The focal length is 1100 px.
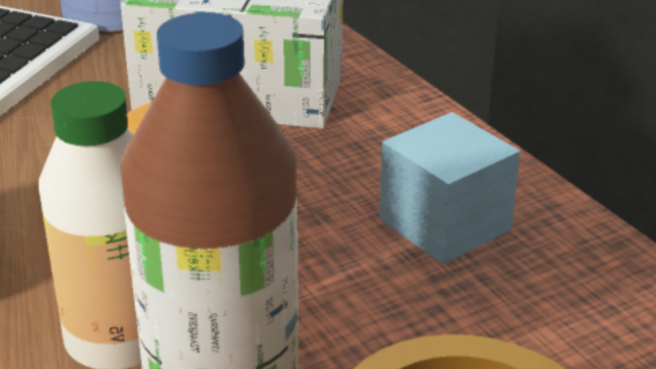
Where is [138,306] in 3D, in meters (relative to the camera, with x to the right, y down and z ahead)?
(-0.073, 0.047, 0.423)

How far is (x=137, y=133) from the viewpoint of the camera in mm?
393

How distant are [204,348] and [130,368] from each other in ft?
0.273

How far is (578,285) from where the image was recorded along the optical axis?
53.4 centimetres

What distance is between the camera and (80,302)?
1.510ft

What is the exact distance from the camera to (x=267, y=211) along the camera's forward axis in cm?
38.8

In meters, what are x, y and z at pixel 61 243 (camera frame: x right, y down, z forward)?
(-0.109, 0.025, 0.446)

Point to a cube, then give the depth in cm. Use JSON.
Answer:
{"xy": [448, 185], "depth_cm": 52.0}

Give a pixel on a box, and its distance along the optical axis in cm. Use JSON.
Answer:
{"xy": [271, 20], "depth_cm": 61.4}

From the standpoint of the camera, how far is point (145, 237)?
393 mm

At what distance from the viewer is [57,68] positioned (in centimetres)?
70.2

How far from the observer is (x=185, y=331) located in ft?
1.339

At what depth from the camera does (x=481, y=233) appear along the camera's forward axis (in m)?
0.555

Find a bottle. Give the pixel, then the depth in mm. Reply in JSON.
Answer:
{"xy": [91, 226], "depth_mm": 436}
